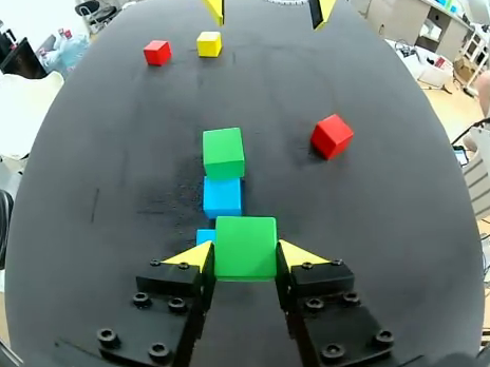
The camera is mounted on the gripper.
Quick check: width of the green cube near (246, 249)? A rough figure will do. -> The green cube near (246, 249): about 3 centimetres.
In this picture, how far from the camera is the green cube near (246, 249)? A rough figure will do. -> It's 10 centimetres away.
